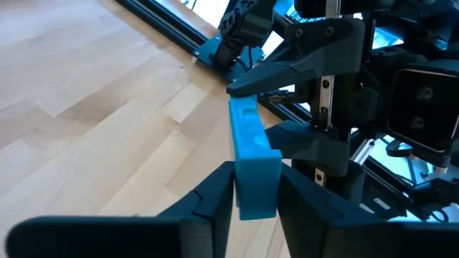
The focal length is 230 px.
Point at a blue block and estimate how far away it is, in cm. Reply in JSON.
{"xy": [257, 160], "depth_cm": 8.6}
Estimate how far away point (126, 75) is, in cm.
43.4
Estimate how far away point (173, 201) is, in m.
0.340
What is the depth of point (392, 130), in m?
0.161
